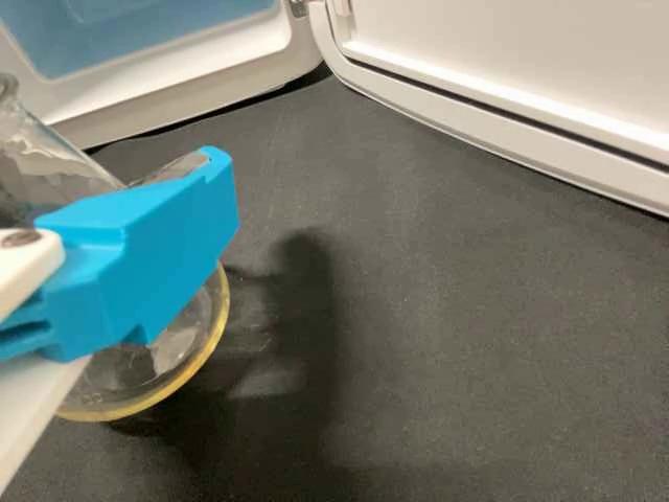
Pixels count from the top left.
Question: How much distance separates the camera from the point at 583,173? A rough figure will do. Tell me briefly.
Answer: Depth: 19 cm.

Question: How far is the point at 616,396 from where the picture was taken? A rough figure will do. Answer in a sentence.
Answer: The camera is 14 cm from the point at 616,396.

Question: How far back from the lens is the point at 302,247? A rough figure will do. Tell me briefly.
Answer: Somewhere near 22 cm.

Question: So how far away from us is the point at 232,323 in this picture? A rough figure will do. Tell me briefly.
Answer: About 20 cm from the camera.

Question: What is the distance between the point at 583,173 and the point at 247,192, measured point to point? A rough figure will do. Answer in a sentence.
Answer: My estimate is 17 cm.

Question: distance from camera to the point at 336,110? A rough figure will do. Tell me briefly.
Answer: 30 cm or so.

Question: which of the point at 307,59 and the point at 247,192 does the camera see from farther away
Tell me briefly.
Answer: The point at 307,59, by depth.

